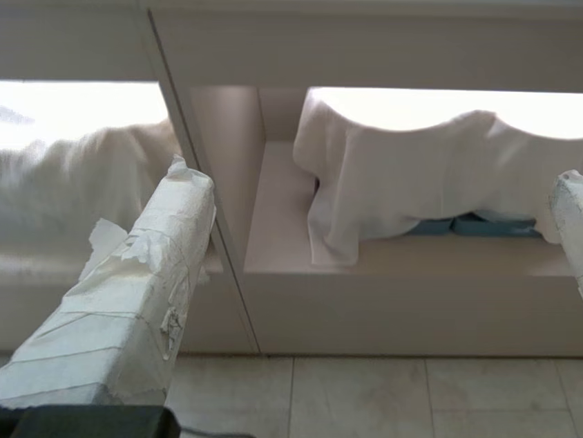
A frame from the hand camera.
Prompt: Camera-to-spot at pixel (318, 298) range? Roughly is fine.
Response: From where the picture was taken, the spot at pixel (318, 298) is about 35 inches away.

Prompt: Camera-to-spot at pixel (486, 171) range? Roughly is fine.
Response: From where the picture was taken, the spot at pixel (486, 171) is about 28 inches away.

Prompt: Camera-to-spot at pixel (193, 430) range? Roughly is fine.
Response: From where the picture was taken, the spot at pixel (193, 430) is about 42 inches away.

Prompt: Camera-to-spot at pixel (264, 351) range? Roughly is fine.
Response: From where the picture was taken, the spot at pixel (264, 351) is about 44 inches away.

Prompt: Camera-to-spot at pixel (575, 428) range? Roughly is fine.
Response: From where the picture was taken, the spot at pixel (575, 428) is about 39 inches away.

